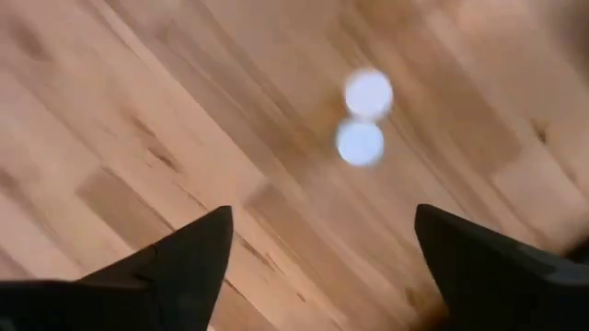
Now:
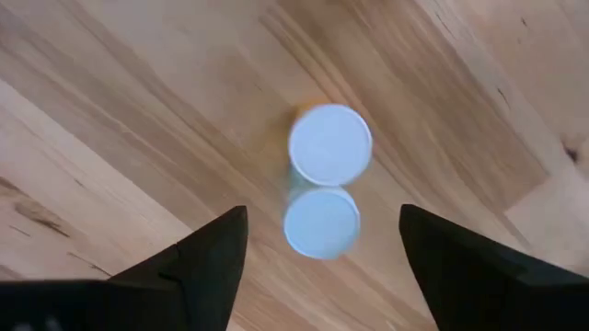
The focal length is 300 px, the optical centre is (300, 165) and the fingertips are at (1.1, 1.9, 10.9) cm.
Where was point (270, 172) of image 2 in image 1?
[320, 136]
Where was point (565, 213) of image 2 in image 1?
[538, 181]
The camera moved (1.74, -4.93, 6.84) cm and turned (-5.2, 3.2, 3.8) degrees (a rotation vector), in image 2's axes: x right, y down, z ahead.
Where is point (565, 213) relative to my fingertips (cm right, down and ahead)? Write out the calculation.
Match in image 1: (538, 181)
Lens distortion: small
Without the rotation = (538, 181) rotated by (5.2, -3.2, -3.8) degrees = (512, 139)
Shift in y = 139 - 213 = -74 px
Pixels from centre = 139 - 165 = -26 px
Depth = (focal length * move down - pixels from centre * move ahead) / shift = (300 * (-4.93) - (-26) * 6.84) / (-74) = (-1479 - (-177.84)) / (-74) = -1301.16 / (-74) = 17.6 cm
Right of the camera ~ 15.8 cm
Down from the camera ~ 2.9 cm
From the fingertips = (right, down, depth) - fingertips = (15.8, 2.9, 17.6) - (1.1, 1.9, 10.9) = (14.7, 1.0, 6.7) cm
If I closed now, would that point be between the fingertips? no
